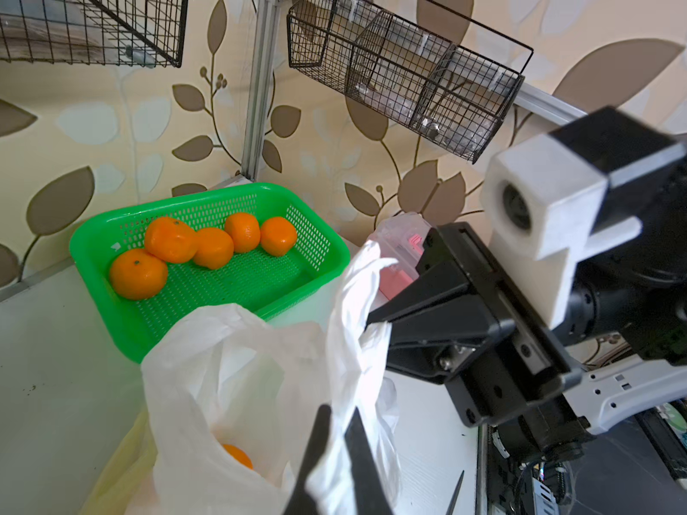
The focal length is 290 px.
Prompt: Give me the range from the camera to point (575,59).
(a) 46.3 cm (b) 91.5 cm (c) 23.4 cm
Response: (a)

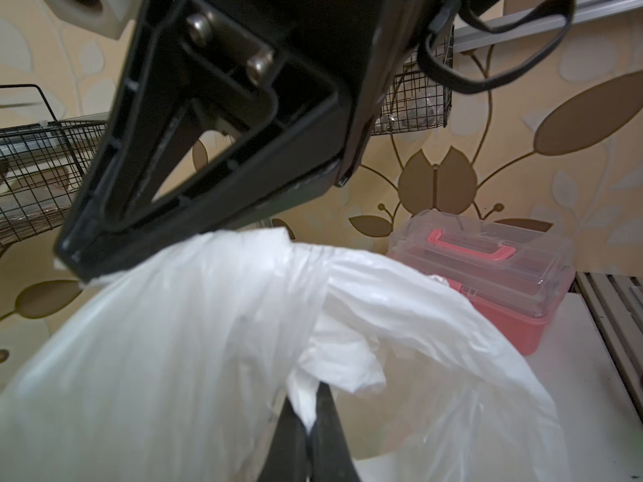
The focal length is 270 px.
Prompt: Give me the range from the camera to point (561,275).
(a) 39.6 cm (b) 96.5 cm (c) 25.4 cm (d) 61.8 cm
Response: (a)

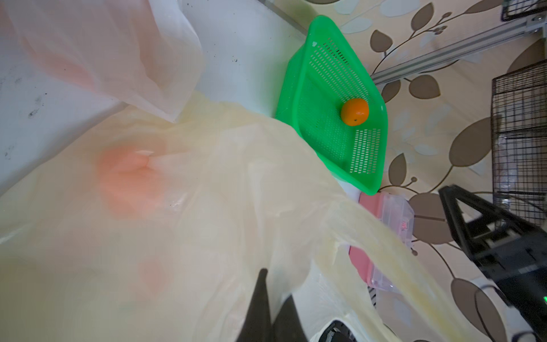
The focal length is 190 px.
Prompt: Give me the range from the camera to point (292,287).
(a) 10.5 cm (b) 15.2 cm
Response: (a)

